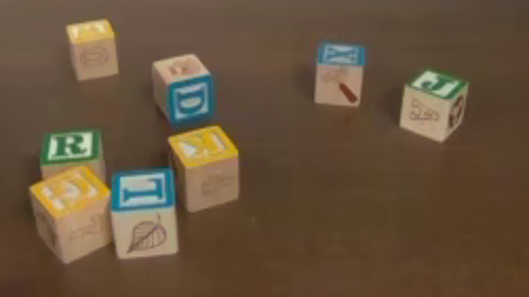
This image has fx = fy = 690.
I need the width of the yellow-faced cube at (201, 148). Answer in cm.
3.2cm
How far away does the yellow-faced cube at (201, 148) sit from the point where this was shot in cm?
36.4cm
